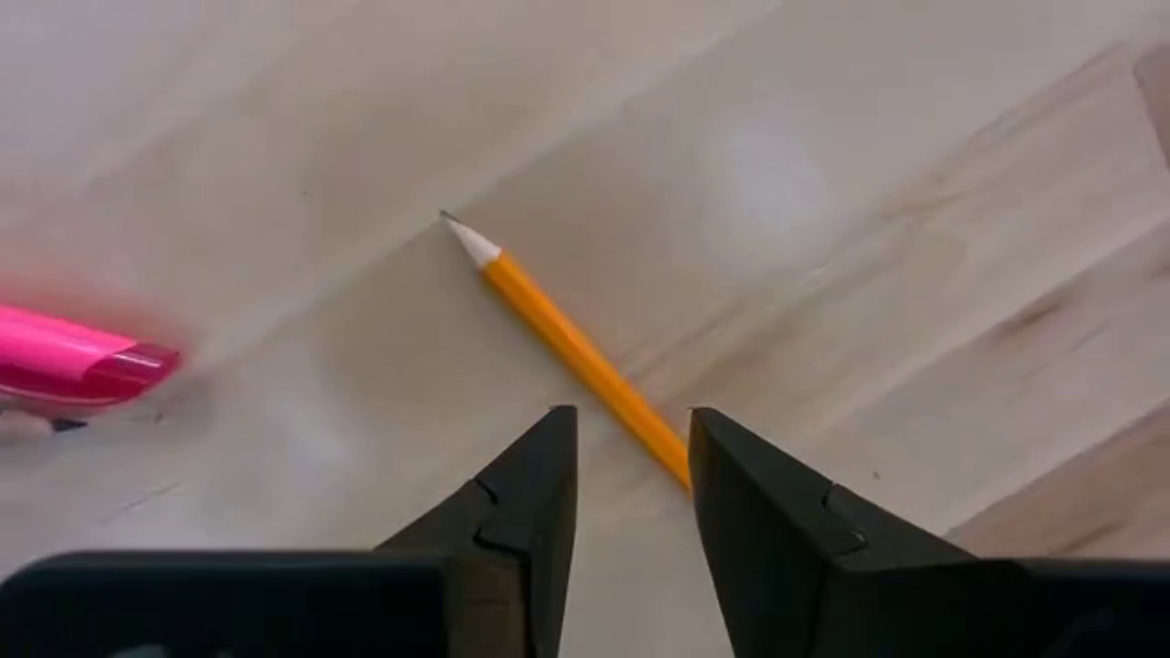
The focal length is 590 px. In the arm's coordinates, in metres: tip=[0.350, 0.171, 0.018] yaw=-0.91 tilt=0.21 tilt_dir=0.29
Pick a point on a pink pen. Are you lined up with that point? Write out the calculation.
Pink pen: at (74, 355)
Where the gripper would land: (624, 398)
Gap right in the picture ~ -0.113 m
Gap up in the picture ~ 0.013 m
Picture right, in the arm's axes = (cos(yaw), sin(yaw)) = (cos(-0.91), sin(-0.91)) = (0.614, -0.790)
Picture up, in the arm's axes = (-sin(yaw), cos(yaw)) = (0.790, 0.614)
Move = gap right * picture right + gap up * picture up = -0.113 * (0.614, -0.790) + 0.013 * (0.790, 0.614) = (-0.059, 0.097) m
Goal = tip + move = (0.350, 0.171) + (-0.059, 0.097) = (0.291, 0.268) m
Length of the move = sqrt((-0.059)**2 + 0.097**2) = 0.114 m
Lined up (within 0.02 m)? 0.114 >= 0.02, so no
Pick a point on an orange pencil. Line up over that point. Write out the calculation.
Orange pencil: at (571, 348)
Where the gripper would land: (624, 398)
Gap right in the picture ~ -0.012 m
Gap up in the picture ~ 0.012 m
Picture right, in the arm's axes = (cos(yaw), sin(yaw)) = (cos(-0.91), sin(-0.91)) = (0.614, -0.790)
Picture up, in the arm's axes = (-sin(yaw), cos(yaw)) = (0.790, 0.614)
Move = gap right * picture right + gap up * picture up = -0.012 * (0.614, -0.790) + 0.012 * (0.790, 0.614) = (0.002, 0.017) m
Goal = tip + move = (0.350, 0.171) + (0.002, 0.017) = (0.352, 0.188) m
Length of the move = sqrt(0.002**2 + 0.017**2) = 0.017 m
Already lined up (within 0.02 m)? 0.017 < 0.02, so yes
